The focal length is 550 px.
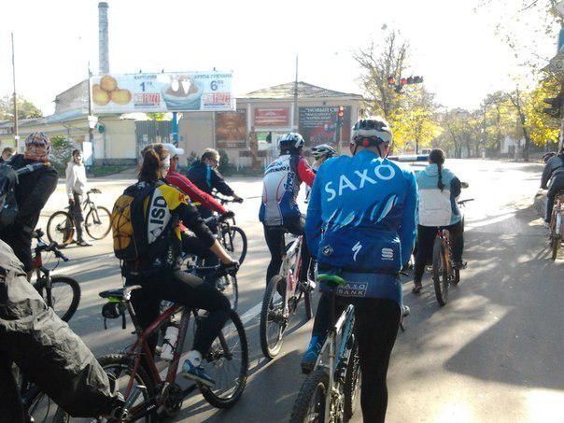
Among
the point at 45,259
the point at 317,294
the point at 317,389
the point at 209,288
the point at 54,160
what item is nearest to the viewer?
the point at 317,389

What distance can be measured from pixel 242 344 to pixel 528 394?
6.98 feet

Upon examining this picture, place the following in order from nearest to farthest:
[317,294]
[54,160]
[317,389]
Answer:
1. [317,389]
2. [317,294]
3. [54,160]

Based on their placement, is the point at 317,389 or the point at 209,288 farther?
the point at 209,288

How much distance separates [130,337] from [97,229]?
706cm

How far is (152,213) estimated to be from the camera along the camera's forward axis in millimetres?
3230

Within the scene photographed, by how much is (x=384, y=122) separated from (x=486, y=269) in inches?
243

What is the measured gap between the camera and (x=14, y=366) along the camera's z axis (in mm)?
3633

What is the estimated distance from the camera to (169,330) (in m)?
3.40

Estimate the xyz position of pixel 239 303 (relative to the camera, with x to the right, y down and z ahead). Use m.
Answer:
(-0.50, 1.08, 6.41)

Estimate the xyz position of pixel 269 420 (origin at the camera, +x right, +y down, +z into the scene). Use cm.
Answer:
(-8, 137, 362)

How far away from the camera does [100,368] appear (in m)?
2.23

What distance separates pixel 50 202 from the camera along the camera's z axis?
18984 mm

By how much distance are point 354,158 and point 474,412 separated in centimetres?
208

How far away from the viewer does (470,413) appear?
3727 mm

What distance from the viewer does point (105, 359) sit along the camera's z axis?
2.71 m

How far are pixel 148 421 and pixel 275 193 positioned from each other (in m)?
2.66

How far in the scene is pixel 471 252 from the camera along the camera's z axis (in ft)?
32.6

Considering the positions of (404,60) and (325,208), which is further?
(404,60)

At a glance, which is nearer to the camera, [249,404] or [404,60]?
[249,404]

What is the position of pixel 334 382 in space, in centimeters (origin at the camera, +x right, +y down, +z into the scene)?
(27, 88, 283)

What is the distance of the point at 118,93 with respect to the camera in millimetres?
40688

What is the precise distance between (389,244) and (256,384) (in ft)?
6.49
